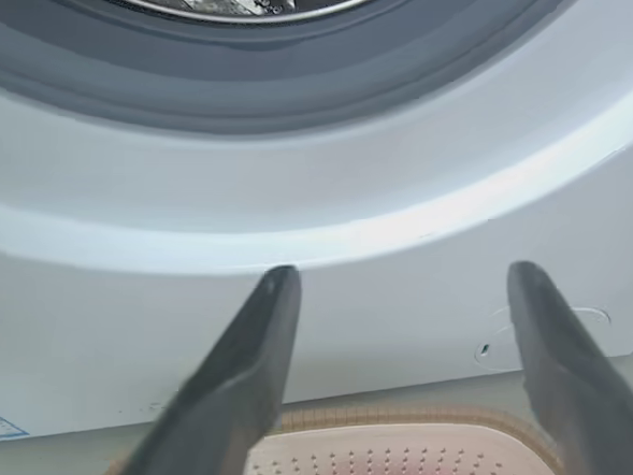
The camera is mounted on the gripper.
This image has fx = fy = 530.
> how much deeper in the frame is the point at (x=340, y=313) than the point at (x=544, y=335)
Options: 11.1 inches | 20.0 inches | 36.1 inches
11.1 inches
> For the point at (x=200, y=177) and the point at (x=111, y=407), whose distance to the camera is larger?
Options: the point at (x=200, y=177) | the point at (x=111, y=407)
the point at (x=111, y=407)
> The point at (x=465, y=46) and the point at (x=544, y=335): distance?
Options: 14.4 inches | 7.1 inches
7.1 inches
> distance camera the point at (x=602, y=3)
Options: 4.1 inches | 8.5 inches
8.5 inches
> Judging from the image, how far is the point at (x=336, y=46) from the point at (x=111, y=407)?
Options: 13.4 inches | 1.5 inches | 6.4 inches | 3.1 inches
13.4 inches
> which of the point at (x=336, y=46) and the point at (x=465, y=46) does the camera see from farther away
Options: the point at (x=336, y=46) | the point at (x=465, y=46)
the point at (x=336, y=46)
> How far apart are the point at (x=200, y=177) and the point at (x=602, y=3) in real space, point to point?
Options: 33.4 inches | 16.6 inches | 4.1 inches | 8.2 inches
8.2 inches
